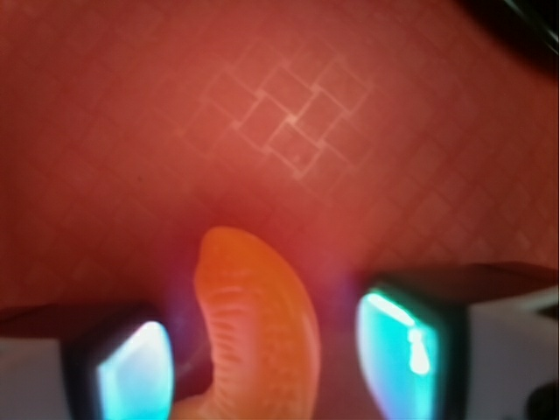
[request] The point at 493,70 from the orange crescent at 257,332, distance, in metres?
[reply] roughly 0.08m
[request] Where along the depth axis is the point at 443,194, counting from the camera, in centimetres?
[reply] roughly 6cm
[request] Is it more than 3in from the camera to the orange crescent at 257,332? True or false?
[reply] false
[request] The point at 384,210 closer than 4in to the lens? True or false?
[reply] true
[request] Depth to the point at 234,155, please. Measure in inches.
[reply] roughly 2in
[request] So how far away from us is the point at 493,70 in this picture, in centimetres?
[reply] roughly 6cm
